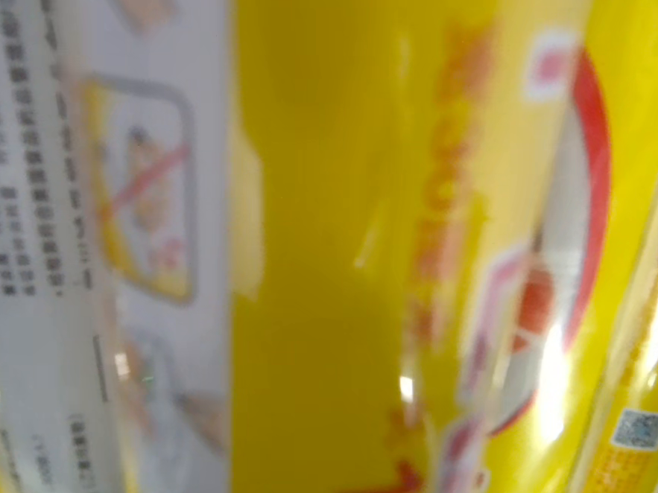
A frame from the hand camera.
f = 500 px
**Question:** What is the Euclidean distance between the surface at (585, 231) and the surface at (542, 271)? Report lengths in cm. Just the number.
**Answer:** 0.8

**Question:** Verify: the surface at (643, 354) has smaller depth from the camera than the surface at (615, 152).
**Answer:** nope

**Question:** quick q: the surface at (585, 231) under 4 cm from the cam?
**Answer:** nope

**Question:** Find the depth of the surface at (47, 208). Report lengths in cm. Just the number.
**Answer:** 6.3

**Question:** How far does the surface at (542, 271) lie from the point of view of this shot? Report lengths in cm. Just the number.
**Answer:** 7.9

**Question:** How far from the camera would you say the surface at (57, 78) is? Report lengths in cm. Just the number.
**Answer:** 5.8

